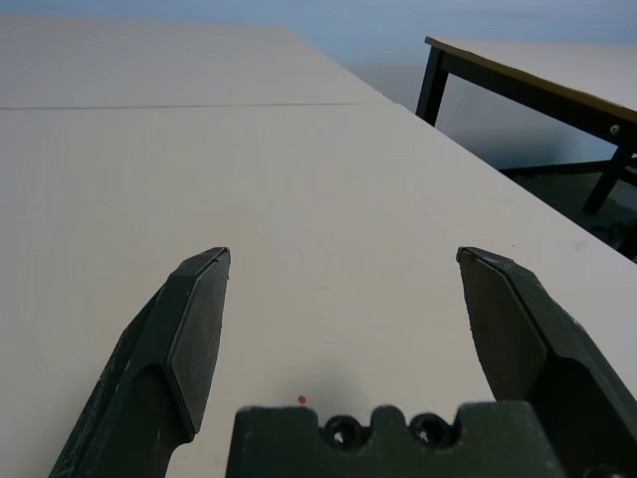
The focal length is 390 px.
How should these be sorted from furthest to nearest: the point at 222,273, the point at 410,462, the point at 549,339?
the point at 222,273 → the point at 549,339 → the point at 410,462

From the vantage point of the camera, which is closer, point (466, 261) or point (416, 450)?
point (416, 450)

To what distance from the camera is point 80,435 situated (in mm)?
62

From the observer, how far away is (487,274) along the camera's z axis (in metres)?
0.10

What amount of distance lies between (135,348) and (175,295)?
1.6 centimetres

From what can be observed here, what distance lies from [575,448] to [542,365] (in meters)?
0.02

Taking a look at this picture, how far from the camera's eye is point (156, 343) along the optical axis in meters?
0.08

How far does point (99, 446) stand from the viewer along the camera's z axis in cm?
6.0

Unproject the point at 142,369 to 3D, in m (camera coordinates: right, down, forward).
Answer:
(-0.032, 0.025, 0.073)

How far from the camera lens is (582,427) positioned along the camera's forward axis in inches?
2.89

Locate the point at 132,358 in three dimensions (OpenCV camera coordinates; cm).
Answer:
(-3.4, 2.3, 7.5)

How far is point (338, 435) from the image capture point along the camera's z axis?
0.06 metres

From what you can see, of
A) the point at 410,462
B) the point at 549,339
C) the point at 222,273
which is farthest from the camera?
the point at 222,273

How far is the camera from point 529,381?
0.08 meters

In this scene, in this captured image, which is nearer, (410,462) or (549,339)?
(410,462)

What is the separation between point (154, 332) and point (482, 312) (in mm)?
83

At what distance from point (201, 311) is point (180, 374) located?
18 millimetres

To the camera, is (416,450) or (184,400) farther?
(184,400)

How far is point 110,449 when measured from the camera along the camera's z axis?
0.06 meters

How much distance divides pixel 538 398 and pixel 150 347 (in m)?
0.08

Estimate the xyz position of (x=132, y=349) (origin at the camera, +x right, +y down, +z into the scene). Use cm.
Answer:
(-3.5, 2.2, 7.7)

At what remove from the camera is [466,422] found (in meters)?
0.06
